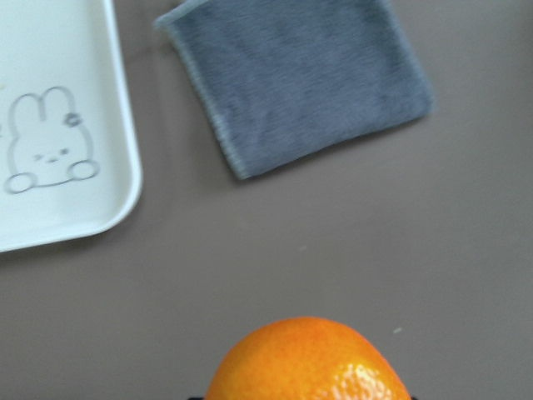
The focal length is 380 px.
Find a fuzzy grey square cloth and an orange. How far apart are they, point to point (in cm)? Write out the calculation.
Fuzzy grey square cloth: at (300, 83), depth ≈ 21.9 cm
Orange: at (308, 363), depth ≈ 13.1 cm
Difference across the image ≈ 12.2 cm
Depth difference = 21.9 - 13.1 = 8.8 cm
Total distance = √(difference across the image² + depth difference²) = √(12.2² + 8.8²) = 15.0 cm
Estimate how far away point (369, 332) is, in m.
0.21
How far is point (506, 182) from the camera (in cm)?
21.6
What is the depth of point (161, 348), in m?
0.22
